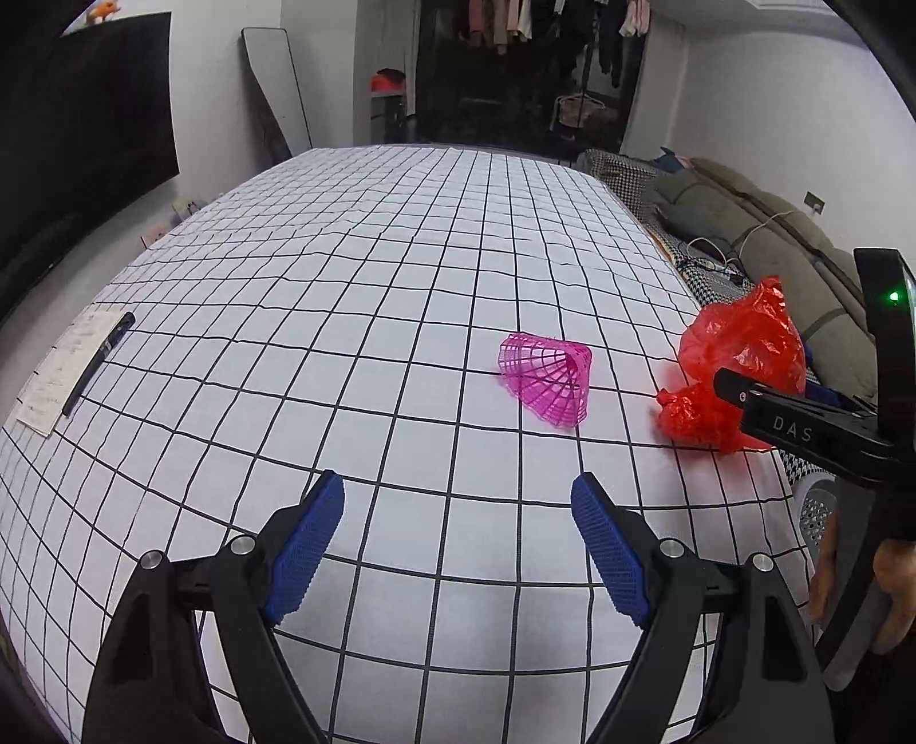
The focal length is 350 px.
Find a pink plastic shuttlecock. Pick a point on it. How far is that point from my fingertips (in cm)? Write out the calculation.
Where the fingertips would meet: at (458, 475), depth ≈ 13.1 cm
Pink plastic shuttlecock: at (547, 381), depth ≈ 24.4 cm
Forward = object depth - fingertip depth = 24.4 - 13.1 = 11.3 cm
Right of the fingertips ≈ 6.3 cm
Down from the fingertips ≈ -3.7 cm
Total distance = √(forward² + right² + down²) = √(11.3² + 6.3² + (-3.7)²) = 13.5 cm
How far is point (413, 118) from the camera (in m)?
2.605
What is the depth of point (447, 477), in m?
0.189
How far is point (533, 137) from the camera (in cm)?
280.1
